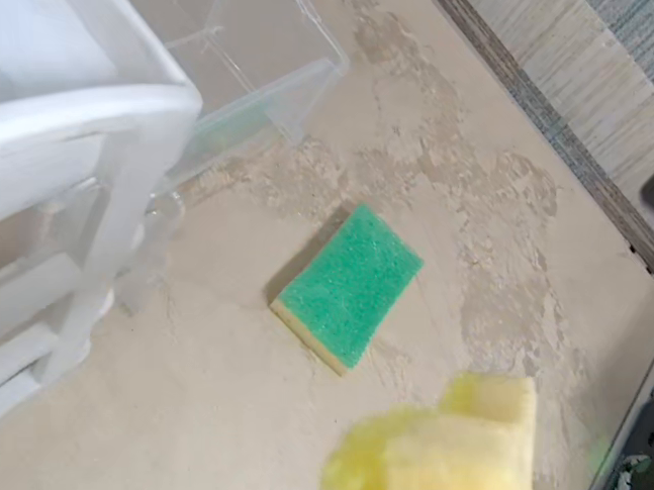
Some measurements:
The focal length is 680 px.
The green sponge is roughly 6.4 centimetres across.
